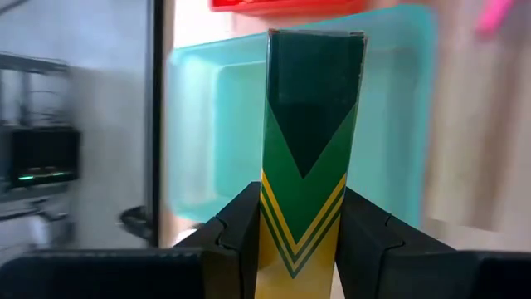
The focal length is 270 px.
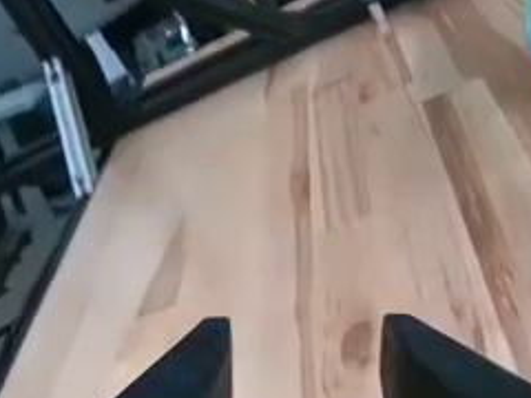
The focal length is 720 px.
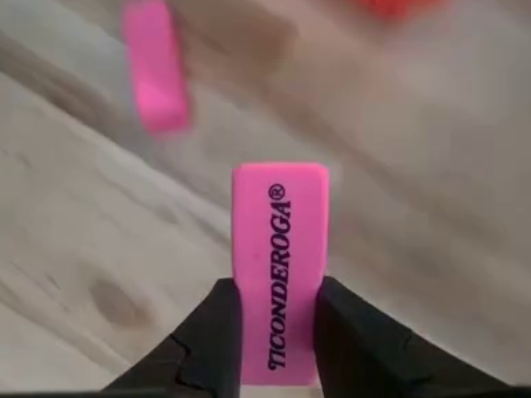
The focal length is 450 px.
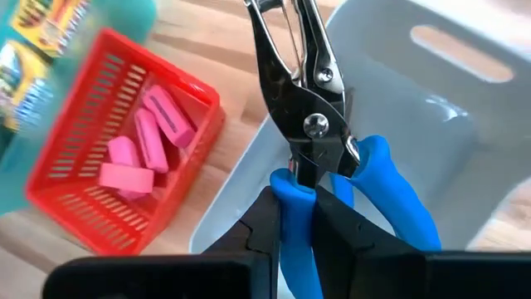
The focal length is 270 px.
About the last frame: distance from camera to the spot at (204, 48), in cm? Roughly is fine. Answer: 25
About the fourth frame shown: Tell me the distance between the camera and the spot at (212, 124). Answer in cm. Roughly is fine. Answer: 20
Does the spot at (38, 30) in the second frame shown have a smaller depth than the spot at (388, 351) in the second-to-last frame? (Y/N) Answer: N
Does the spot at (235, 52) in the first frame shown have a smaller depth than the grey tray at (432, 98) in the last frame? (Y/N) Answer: N
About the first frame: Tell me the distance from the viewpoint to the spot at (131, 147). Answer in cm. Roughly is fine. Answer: 188
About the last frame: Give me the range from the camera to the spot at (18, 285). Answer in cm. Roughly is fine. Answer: 29
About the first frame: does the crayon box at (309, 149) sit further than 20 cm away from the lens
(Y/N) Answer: N
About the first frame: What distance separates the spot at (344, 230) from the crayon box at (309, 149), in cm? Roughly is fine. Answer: 3
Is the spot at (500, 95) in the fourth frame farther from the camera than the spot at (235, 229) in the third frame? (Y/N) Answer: Y
